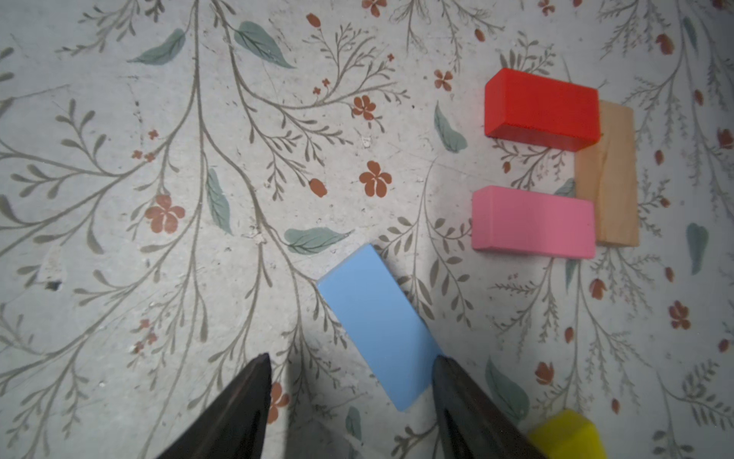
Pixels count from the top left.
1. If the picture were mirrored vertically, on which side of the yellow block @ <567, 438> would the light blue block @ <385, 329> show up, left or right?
Left
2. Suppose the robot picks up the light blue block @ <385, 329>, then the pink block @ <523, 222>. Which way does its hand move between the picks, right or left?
Right
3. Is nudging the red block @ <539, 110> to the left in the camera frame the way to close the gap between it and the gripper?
Yes
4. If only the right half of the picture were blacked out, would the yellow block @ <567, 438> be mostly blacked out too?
Yes
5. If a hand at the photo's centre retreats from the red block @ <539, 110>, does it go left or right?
Left
